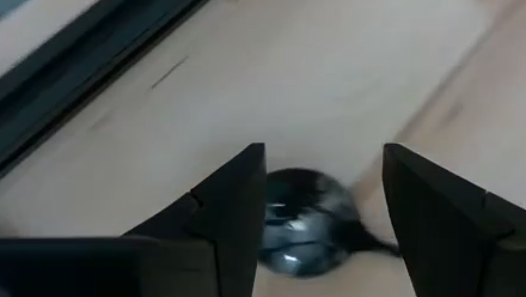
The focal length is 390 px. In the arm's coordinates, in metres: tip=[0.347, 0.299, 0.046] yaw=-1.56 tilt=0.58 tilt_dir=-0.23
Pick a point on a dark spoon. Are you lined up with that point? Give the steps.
Dark spoon: at (298, 222)
Spot straight below the gripper: (303, 164)
Offset right in the image ≈ -0.003 m
Offset up in the image ≈ -0.019 m
Image right, in the arm's axes = (cos(yaw), sin(yaw)) = (cos(-1.56), sin(-1.56)) = (0.011, -1.000)
Image up, in the arm's axes = (-sin(yaw), cos(yaw)) = (1.000, 0.011)
Move = offset right × image right + offset up × image up = -0.003 × (0.011, -1.000) + (-0.019) × (1.000, 0.011) = (-0.019, 0.003) m
Goal = tip + move = (0.347, 0.299) + (-0.019, 0.003) = (0.328, 0.302) m
Length of the move = √((-0.019)² + 0.003²) = 0.019 m
Lined up (within 0.02 m)? 0.019 < 0.02, so yes
